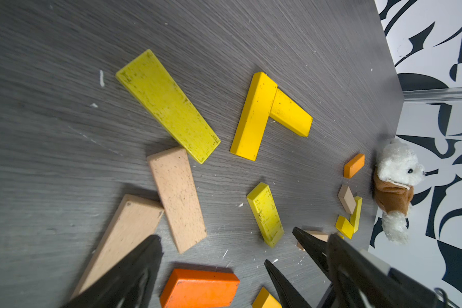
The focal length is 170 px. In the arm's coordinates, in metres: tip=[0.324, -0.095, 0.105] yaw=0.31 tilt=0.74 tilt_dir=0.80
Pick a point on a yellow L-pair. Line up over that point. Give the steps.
Yellow L-pair: at (252, 117)
Going straight down, the gripper lands at: (186, 199)
Gap right in the image ≈ 0.076 m
Gap up in the image ≈ 0.068 m
Image right, in the arm's axes = (cos(yaw), sin(yaw)) = (cos(0.31), sin(0.31)) = (0.952, 0.305)
Image up, in the arm's axes = (-sin(yaw), cos(yaw)) = (-0.305, 0.952)
Move = gap right × image right + gap up × image up = 0.076 × (0.952, 0.305) + 0.068 × (-0.305, 0.952) = (0.052, 0.088) m
Target = tip + move = (0.324, -0.095) + (0.052, 0.088) = (0.376, -0.007) m
Length of the move = √(0.052² + 0.088²) = 0.102 m
Already lined up (within 0.02 m)? 0.102 ≥ 0.02, so no
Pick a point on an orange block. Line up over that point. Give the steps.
Orange block: at (199, 288)
Going straight down, the gripper lands at: (186, 199)
Gap right in the image ≈ 0.010 m
Gap up in the image ≈ -0.093 m
Image right, in the arm's axes = (cos(yaw), sin(yaw)) = (cos(0.31), sin(0.31)) = (0.952, 0.305)
Image up, in the arm's axes = (-sin(yaw), cos(yaw)) = (-0.305, 0.952)
Move = gap right × image right + gap up × image up = 0.010 × (0.952, 0.305) + (-0.093) × (-0.305, 0.952) = (0.038, -0.085) m
Target = tip + move = (0.324, -0.095) + (0.038, -0.085) = (0.362, -0.180) m
Length of the move = √(0.038² + (-0.085)²) = 0.093 m
Already lined up (within 0.02 m)? 0.093 ≥ 0.02, so no
